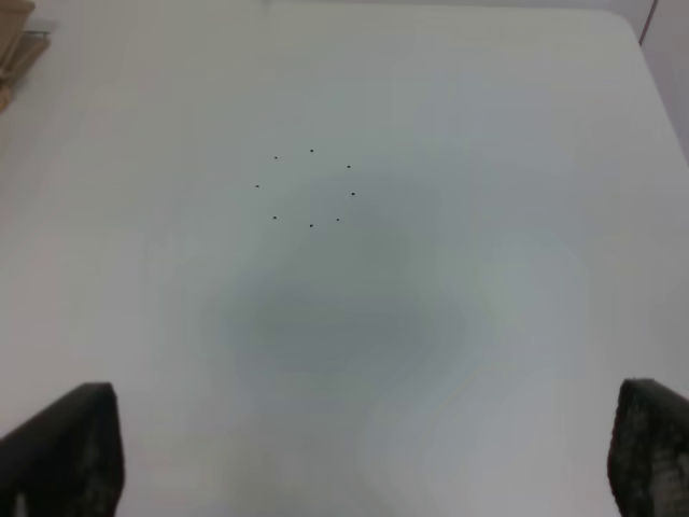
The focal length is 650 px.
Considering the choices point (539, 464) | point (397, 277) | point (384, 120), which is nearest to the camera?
point (539, 464)

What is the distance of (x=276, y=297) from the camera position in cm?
44.5

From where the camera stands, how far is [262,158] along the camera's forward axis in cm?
53.6

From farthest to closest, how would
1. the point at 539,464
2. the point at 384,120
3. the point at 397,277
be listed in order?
the point at 384,120 > the point at 397,277 > the point at 539,464

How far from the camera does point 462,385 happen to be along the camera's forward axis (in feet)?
1.324

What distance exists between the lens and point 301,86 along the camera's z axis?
601 mm

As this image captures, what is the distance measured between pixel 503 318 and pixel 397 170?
0.158m

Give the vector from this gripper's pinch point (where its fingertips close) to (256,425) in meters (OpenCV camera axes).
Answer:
(-0.055, 0.066, 0.266)

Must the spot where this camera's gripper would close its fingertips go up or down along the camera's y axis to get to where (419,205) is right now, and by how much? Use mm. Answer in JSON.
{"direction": "up", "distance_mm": 75}

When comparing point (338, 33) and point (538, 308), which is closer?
point (538, 308)

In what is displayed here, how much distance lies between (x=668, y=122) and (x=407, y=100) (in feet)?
0.740

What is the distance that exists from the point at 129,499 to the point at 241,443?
0.066 metres

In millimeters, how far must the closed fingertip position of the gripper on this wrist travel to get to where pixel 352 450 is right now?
267

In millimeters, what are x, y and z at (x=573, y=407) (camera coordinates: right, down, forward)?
(139, 87, 394)

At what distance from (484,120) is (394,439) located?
12.25 inches

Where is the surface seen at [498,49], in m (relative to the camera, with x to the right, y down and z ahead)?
(0.154, -0.209, 0.641)

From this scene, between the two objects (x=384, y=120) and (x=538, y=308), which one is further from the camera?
(x=384, y=120)

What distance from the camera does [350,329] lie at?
42.9cm

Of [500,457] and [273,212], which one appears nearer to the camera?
[500,457]

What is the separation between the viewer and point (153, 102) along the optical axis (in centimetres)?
58.4

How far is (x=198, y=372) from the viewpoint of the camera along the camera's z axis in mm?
408

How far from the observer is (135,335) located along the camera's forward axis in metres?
0.425

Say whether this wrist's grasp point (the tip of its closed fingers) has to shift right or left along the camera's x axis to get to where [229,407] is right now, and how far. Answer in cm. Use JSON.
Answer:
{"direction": "left", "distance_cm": 7.2}

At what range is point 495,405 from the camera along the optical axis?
395mm

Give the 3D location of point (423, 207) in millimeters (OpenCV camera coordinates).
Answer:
(63, -43, 502)

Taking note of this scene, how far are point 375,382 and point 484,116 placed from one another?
0.933 feet

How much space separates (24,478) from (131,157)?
0.483 meters
